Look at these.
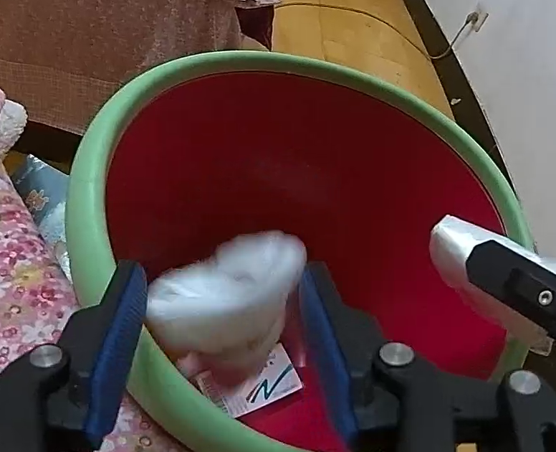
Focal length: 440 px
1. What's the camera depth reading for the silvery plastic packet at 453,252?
Roughly 17.4 centimeters from the viewpoint.
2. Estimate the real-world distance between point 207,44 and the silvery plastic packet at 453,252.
Best guess: 56.7 centimeters.
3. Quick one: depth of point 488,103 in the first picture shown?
That's 126.6 centimeters.
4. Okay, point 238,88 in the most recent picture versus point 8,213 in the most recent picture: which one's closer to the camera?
point 8,213 in the most recent picture
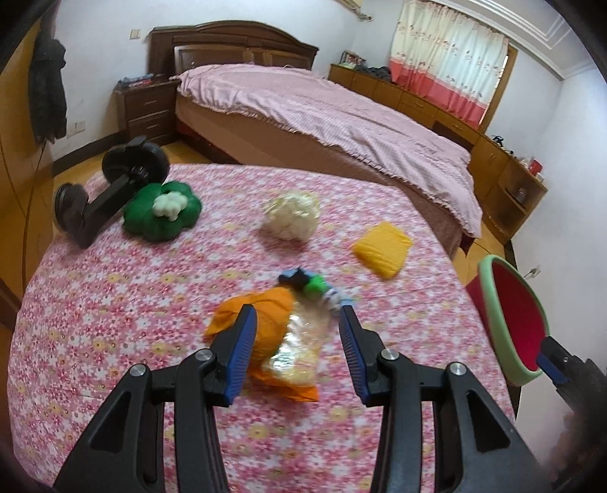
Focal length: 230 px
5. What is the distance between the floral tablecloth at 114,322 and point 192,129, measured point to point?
Looks like 153.0 centimeters.
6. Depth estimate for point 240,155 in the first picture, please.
Close to 29.4 centimeters.
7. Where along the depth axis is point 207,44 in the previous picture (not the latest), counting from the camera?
It's 62.8 centimeters away.
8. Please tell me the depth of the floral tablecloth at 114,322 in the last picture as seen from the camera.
It's about 14.4 centimeters away.
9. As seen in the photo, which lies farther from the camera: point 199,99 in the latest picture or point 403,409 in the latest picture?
That would be point 199,99 in the latest picture.
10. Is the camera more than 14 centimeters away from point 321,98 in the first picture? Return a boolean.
true
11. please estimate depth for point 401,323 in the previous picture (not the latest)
Estimated at 31.7 centimeters.
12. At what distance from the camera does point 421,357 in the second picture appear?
Depth: 19.0 centimeters.
